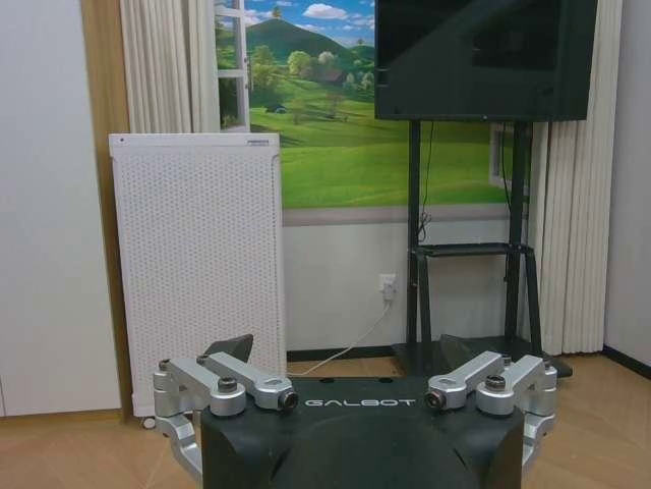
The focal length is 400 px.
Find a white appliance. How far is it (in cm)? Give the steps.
Position in the image: (198, 269)
Edge pixels: (122, 275), (283, 268)
Size in the image = sqrt((283 - 122)^2 + (275 - 268)^2) = 161 px
True size ≈ 55.6 cm
Depth = focal length * true size / size in the image = 400 * 55.6 / 161 = 138.1 cm
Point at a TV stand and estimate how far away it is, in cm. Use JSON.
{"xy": [470, 250], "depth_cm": 176.9}
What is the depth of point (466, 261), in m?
2.027
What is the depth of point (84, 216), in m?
1.360
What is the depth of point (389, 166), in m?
1.922
